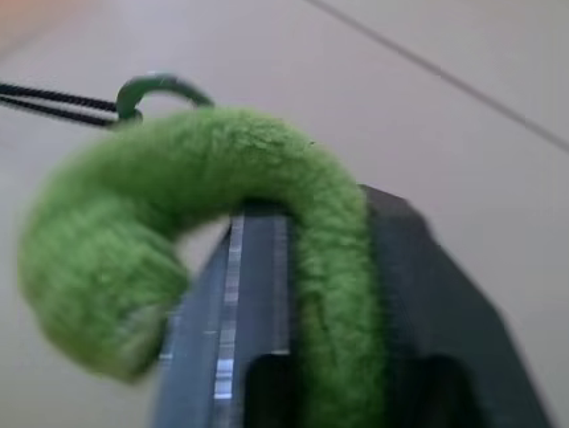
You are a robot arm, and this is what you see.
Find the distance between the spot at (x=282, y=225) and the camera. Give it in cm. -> approximately 7.4 cm
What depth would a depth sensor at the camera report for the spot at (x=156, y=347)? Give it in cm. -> approximately 7.0 cm
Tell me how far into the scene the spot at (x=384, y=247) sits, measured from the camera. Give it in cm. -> approximately 6.9 cm
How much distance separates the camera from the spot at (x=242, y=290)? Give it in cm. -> approximately 6.3 cm
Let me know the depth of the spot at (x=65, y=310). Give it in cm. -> approximately 7.1 cm
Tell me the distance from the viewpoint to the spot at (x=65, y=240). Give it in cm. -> approximately 7.4 cm
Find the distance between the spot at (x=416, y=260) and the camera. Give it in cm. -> approximately 6.8 cm
